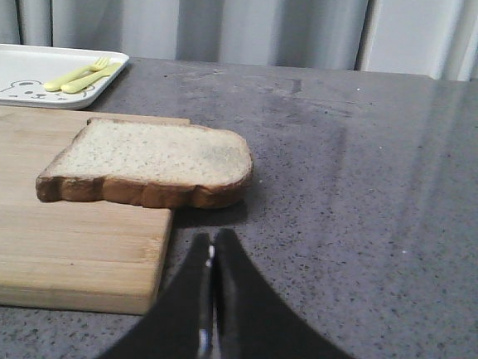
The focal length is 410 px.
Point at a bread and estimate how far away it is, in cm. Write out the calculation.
Pixel: (151, 162)
Opposite edges: (54, 159), (252, 170)
Size in pixels = √((252 - 54)² + (170 - 159)²) = 198 px
Real size ≈ 13.6 cm
Distance from the camera = focal length × real size / size in pixels = 410 × 13.6 / 198 = 28.2 cm
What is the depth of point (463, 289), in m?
0.235
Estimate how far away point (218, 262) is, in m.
0.093
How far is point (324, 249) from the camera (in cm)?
26.1
